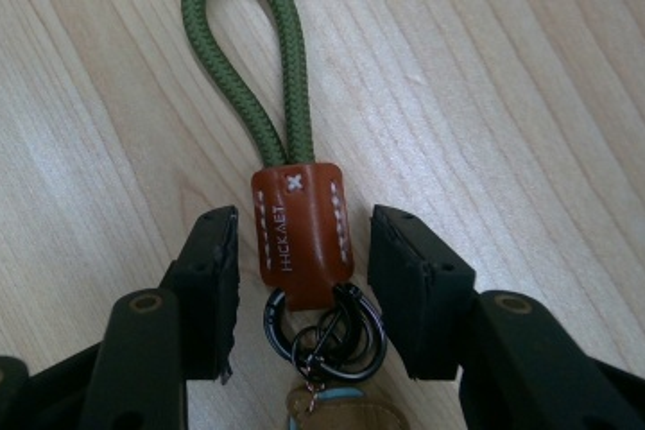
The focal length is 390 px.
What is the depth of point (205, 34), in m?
0.112
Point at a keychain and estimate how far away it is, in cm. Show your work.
Location: (334, 352)
Edges: (255, 224), (345, 200)
Apparent size = √((345 − 255)² + (224 − 200)²) = 93 px
True size ≈ 2.6 cm
Distance from the camera = focal length × true size ÷ apparent size = 390 × 2.6 ÷ 93 = 10.9 cm
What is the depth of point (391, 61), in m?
0.112
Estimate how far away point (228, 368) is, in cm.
11.8
